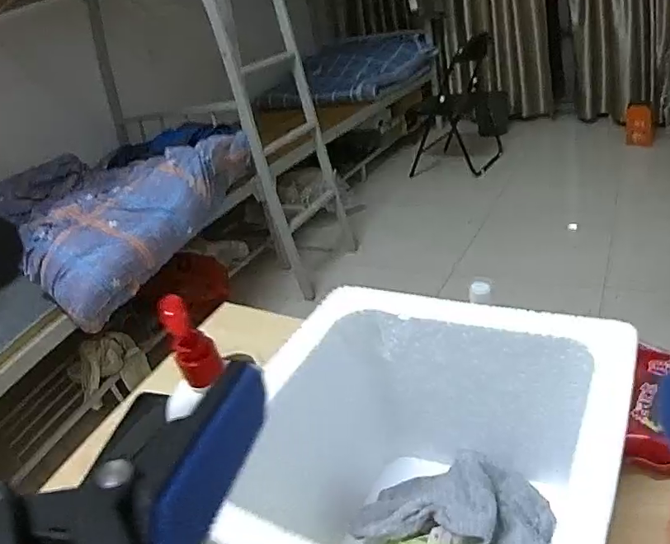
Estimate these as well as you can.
<question>The spot at (x=607, y=30) or the spot at (x=232, y=185), which one's closer? Answer in a sentence.</question>
<answer>Of the spot at (x=232, y=185) and the spot at (x=607, y=30), the shallower in depth is the spot at (x=232, y=185).</answer>
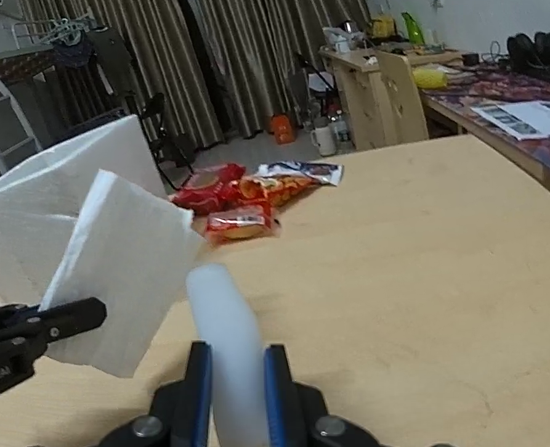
<question>The spot at (x=103, y=70) or the spot at (x=496, y=165), which one's closer? Answer in a sentence.</question>
<answer>Of the spot at (x=496, y=165) and the spot at (x=103, y=70), the shallower in depth is the spot at (x=496, y=165).</answer>
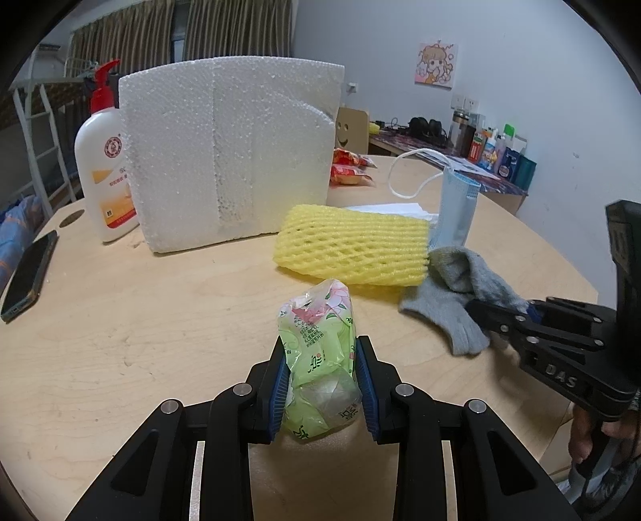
<question>The spot at (x=463, y=417) or the spot at (x=115, y=274), which one's closer? Answer in a sentence.</question>
<answer>Of the spot at (x=115, y=274) and the spot at (x=463, y=417), the shallower in depth is the spot at (x=463, y=417).</answer>
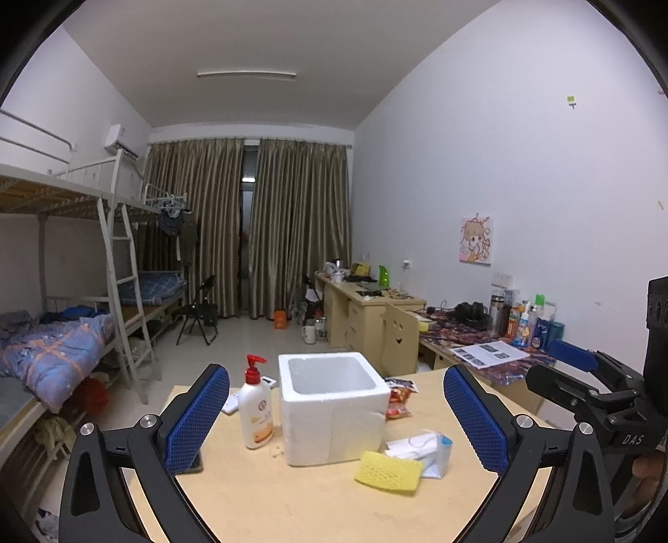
<question>The spot at (x=467, y=173) or the spot at (x=339, y=389), which one's closer? Answer in a sentence.</question>
<answer>Of the spot at (x=339, y=389) and the spot at (x=467, y=173), the shallower in depth is the spot at (x=339, y=389).</answer>
